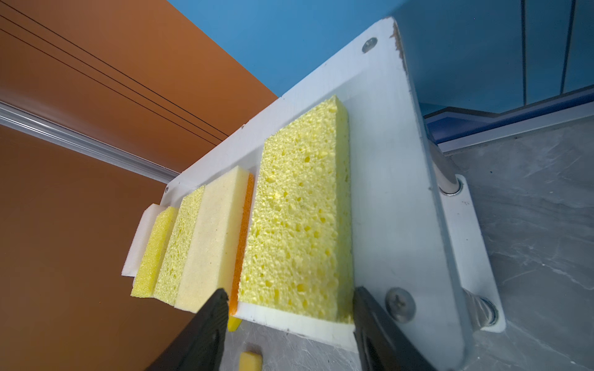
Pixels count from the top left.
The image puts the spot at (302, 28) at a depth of 28.6 cm.
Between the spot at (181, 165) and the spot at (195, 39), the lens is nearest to the spot at (195, 39).
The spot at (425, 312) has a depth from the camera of 8.0 cm.
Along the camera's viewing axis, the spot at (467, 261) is 28.3 cm out.
